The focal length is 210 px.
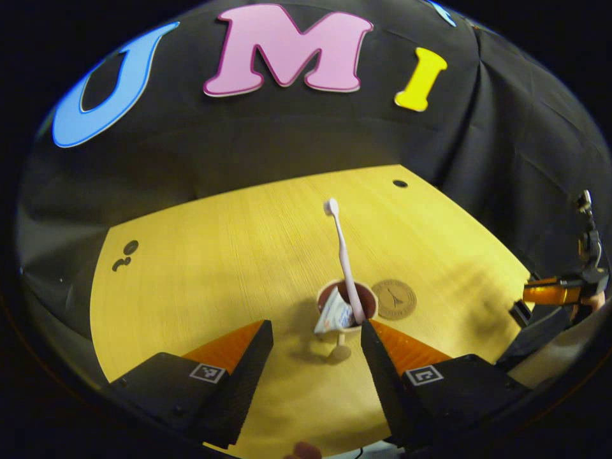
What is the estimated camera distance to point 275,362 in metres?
0.239

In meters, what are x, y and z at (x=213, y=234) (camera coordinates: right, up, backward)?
(-0.218, -0.011, -0.444)

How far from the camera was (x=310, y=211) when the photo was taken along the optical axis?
1.675ft

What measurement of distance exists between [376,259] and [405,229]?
142 mm

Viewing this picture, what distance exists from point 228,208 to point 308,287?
1.075 feet

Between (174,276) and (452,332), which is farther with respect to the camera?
(174,276)

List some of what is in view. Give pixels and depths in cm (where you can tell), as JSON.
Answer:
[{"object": "round coaster", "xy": [394, 298], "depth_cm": 32.2}, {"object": "wooden desktop", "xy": [218, 268], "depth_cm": 37.3}, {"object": "white toothbrush", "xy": [343, 255]}, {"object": "toothpaste tube", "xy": [333, 315]}]

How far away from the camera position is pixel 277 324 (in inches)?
11.45

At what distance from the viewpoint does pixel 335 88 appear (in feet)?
1.157

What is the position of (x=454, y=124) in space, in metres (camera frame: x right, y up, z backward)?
(0.618, 0.521, -0.587)

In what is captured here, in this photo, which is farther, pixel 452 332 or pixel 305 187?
pixel 305 187

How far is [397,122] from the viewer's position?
20.30 inches

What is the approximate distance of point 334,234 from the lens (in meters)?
0.448

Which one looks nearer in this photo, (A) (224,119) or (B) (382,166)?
(A) (224,119)

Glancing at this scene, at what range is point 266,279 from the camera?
357mm

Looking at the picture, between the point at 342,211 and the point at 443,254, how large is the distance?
0.282 metres

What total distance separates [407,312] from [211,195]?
57.6 cm

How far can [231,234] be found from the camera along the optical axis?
0.445m
